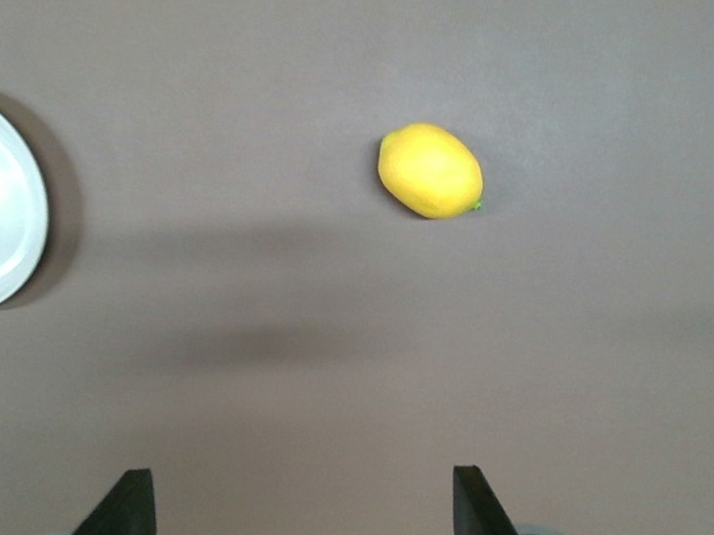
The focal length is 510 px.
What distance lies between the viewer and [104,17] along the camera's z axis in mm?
407

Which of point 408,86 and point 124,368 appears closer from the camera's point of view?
point 408,86

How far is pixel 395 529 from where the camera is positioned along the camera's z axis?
484 mm

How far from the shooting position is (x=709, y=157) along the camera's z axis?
418 millimetres

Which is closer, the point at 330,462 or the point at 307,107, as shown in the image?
the point at 307,107

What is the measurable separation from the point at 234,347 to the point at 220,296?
4.9cm

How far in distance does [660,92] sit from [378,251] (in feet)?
0.835

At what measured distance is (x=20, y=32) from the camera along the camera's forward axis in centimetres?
41.0

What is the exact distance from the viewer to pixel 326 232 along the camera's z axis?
435 millimetres

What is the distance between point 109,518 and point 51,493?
0.478m

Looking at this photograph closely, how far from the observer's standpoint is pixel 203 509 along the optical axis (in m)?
0.486

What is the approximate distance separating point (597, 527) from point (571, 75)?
0.410 m

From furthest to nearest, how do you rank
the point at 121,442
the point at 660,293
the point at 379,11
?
the point at 121,442 > the point at 660,293 > the point at 379,11

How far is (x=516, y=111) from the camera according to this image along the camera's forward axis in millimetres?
415

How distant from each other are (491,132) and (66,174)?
36.0 cm

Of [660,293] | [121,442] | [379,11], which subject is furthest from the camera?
[121,442]

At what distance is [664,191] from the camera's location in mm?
425

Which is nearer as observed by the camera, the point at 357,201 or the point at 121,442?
the point at 357,201

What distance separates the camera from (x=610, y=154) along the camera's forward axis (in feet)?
1.379

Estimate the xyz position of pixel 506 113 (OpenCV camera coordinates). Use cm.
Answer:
(12.0, -12.3, 41.6)

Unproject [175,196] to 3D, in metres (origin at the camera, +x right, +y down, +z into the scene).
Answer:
(-0.155, -0.061, 0.432)

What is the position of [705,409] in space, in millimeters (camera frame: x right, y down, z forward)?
(312, 127, 458)

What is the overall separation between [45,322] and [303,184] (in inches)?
10.71
